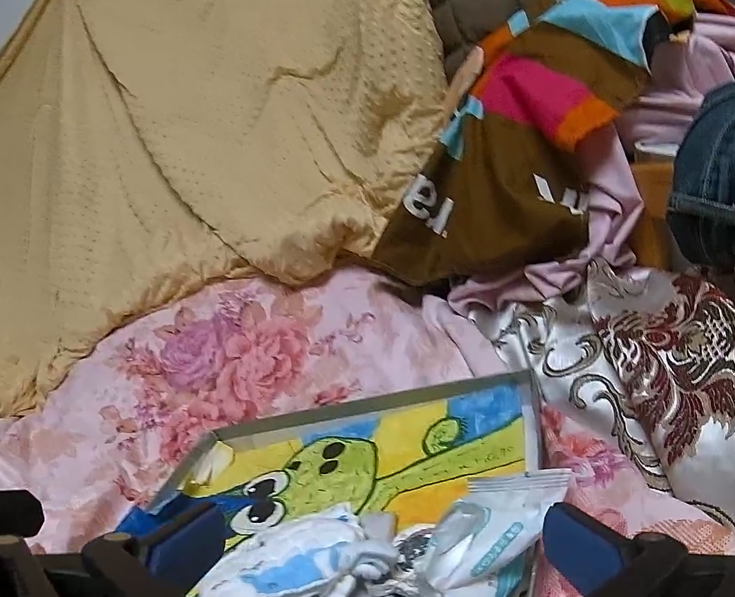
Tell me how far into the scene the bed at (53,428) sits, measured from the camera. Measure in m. That's 0.64m.
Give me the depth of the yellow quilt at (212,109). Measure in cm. Roughly 98cm.
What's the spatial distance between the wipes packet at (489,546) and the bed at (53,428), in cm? Close to 68cm.
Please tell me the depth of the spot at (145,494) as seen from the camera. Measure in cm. That's 50cm.
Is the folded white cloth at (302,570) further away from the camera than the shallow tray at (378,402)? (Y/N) N
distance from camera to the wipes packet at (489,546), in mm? It's roughly 209mm from the lens.
